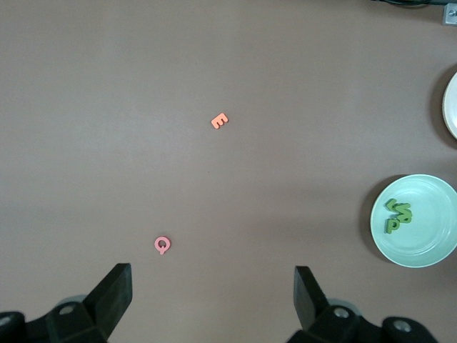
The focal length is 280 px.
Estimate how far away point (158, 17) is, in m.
0.576
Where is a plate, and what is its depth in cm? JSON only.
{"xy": [423, 242], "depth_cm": 59.8}
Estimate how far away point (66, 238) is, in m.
0.604
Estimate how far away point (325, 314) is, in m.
0.105
